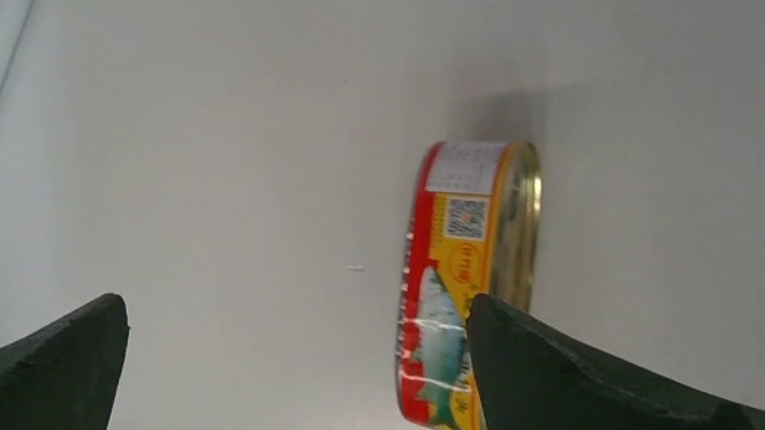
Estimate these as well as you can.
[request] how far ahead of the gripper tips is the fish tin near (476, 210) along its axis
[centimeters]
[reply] Around 8.3 cm to go.
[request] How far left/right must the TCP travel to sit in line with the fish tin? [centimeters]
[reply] That's 7.7 cm right.
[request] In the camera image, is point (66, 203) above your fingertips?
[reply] Yes.
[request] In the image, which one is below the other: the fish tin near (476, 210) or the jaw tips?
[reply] The jaw tips appear below the fish tin near (476, 210) in the image.
